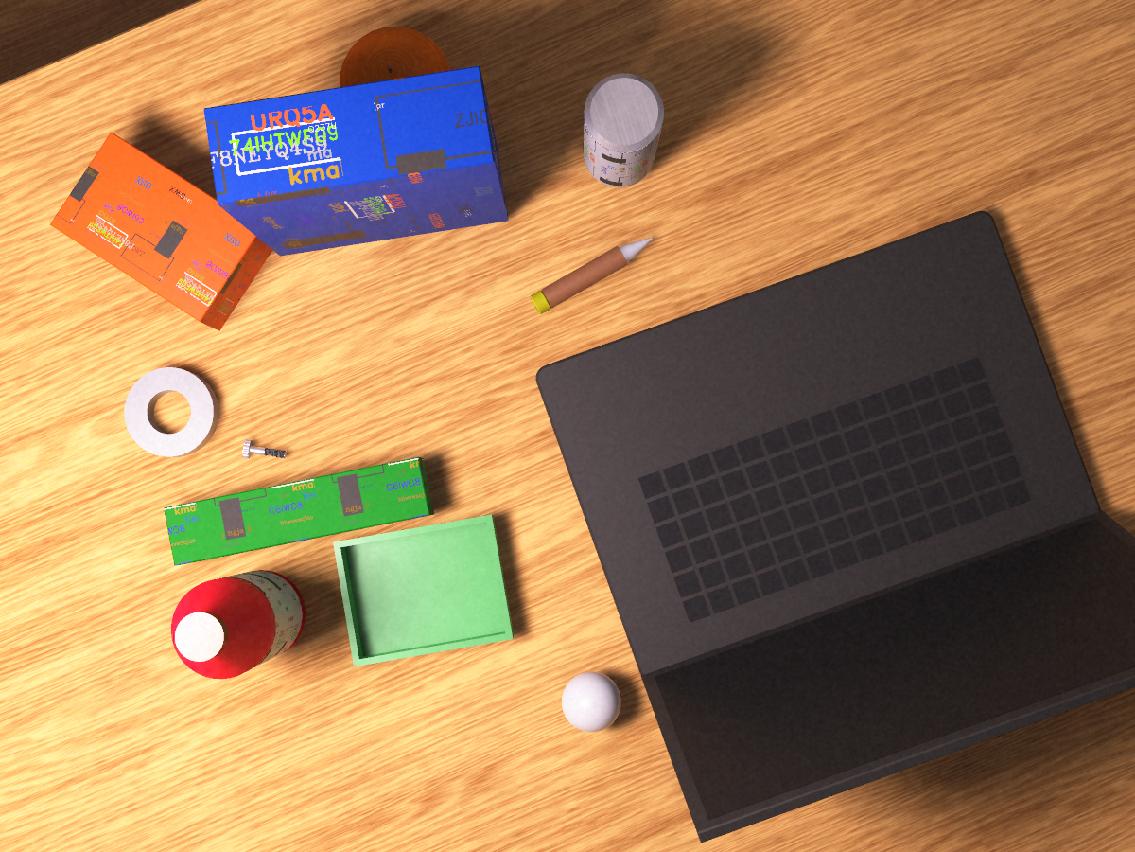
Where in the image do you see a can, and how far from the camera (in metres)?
[621,129], 1.106 metres

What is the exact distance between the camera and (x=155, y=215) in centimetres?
117.3

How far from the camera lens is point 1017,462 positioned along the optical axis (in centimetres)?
121.7

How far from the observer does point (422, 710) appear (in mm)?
1223

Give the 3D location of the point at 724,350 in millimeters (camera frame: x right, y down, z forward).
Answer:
(114, -55, 1221)

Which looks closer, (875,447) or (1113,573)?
(1113,573)

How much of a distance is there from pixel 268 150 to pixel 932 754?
543 mm

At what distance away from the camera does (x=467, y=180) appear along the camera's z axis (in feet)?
3.492

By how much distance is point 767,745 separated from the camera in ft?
3.506

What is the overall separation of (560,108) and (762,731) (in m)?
0.479

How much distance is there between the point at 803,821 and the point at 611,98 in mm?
535

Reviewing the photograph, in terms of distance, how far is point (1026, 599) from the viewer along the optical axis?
1132mm

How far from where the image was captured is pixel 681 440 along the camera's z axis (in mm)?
1219

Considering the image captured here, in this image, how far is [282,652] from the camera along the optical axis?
1.213 m

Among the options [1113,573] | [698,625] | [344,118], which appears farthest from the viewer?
[698,625]

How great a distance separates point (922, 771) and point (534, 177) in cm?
51.9

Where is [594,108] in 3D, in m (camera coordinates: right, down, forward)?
(0.018, -0.210, 1.106)
